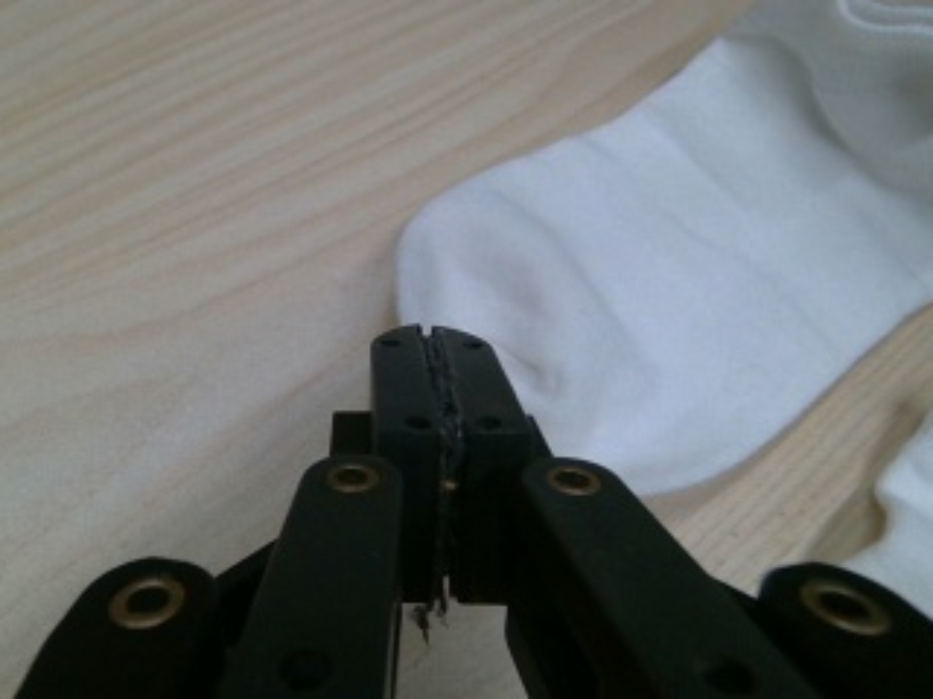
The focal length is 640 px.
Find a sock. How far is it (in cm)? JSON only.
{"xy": [680, 263], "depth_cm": 14.5}
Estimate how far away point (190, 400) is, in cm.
12.4
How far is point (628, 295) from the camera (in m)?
0.130
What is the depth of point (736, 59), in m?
0.174
